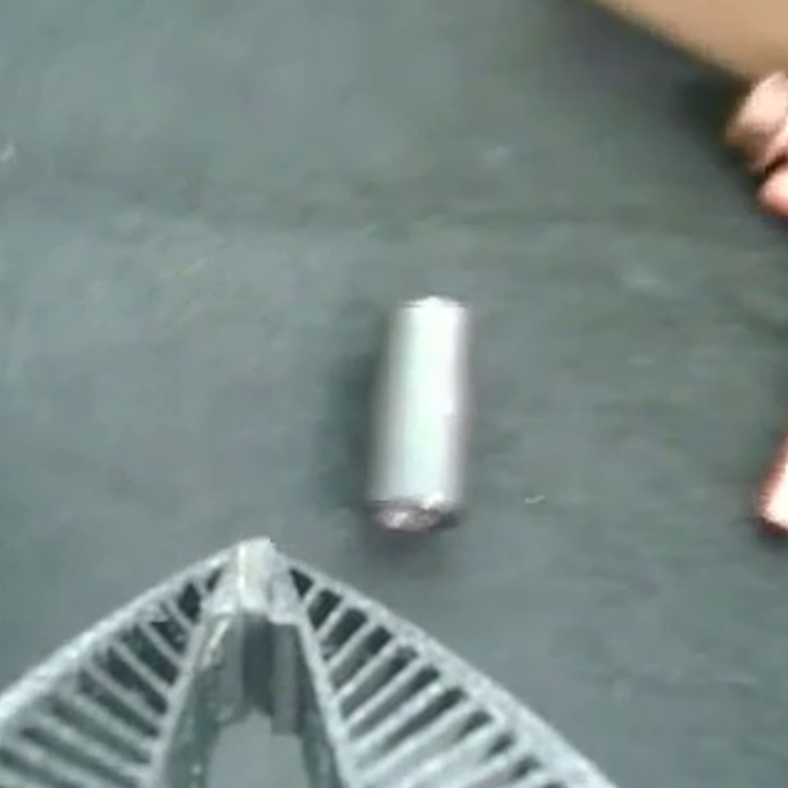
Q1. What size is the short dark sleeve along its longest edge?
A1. 4 cm

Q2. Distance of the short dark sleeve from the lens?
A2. 18 cm

